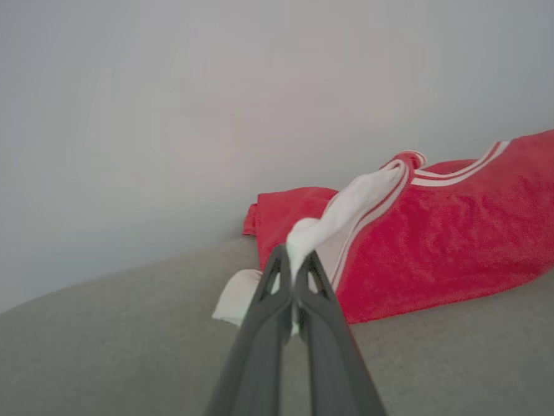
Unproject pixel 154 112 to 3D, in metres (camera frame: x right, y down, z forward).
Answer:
(-0.122, -0.096, 0.309)

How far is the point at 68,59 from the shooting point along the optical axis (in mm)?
260

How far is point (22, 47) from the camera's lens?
0.806 ft

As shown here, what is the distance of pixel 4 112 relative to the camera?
277 mm

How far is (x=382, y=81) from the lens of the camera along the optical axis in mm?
339

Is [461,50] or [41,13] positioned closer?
[41,13]

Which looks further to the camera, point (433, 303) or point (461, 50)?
point (461, 50)

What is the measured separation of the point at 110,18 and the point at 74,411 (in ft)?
0.98

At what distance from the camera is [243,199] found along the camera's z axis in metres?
0.42

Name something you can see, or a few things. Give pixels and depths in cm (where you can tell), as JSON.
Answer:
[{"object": "jersey", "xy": [461, 237]}, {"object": "pale wall", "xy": [120, 100], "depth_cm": 29.4}]

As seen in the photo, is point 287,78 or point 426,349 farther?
point 287,78

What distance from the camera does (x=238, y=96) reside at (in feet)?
1.04

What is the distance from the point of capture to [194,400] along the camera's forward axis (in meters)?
0.20

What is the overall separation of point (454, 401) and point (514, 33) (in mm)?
404

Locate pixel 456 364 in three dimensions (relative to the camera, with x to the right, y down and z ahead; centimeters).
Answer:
(11.9, 10.5, 19.2)

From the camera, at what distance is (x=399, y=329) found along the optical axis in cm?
21.4

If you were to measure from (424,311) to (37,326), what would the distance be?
1.066 ft

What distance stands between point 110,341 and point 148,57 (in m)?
0.24
